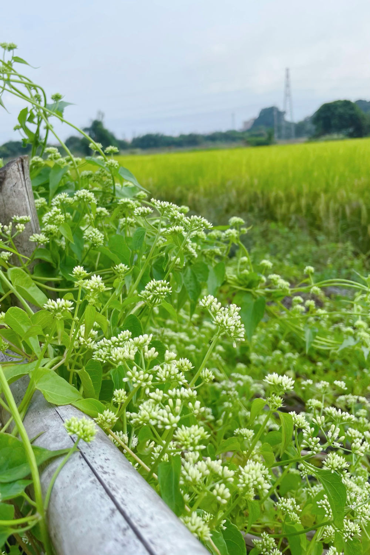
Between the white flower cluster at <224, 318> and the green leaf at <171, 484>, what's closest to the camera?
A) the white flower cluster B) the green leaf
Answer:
B
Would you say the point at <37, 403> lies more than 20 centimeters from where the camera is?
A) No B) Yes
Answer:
B
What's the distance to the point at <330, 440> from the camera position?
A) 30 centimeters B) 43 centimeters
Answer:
B
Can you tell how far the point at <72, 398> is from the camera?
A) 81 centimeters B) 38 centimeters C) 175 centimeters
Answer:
B
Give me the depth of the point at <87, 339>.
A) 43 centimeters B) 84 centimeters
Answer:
A
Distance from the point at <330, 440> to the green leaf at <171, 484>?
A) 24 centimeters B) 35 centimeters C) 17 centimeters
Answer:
C
